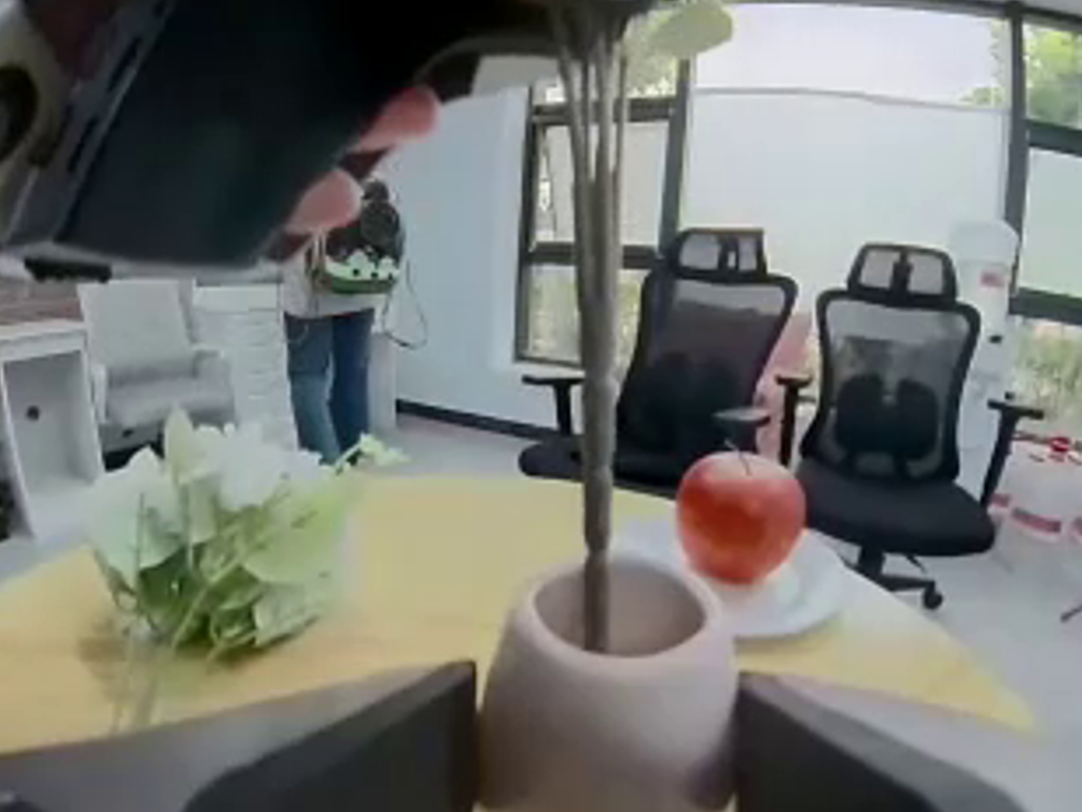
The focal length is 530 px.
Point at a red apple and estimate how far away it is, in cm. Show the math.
Position in the image: (737, 509)
Endpoints: (677, 518), (803, 518)
Size in pixels = 803 - 677 = 126 px
Real size ≈ 7.3 cm
Depth = focal length * real size / size in pixels = 530 * 7.3 / 126 = 30.7 cm
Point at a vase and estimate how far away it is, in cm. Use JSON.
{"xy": [607, 757], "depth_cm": 7.3}
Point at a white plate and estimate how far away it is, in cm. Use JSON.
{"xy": [807, 589], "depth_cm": 30.5}
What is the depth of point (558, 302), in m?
3.048
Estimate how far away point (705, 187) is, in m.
2.591
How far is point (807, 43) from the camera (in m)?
2.270
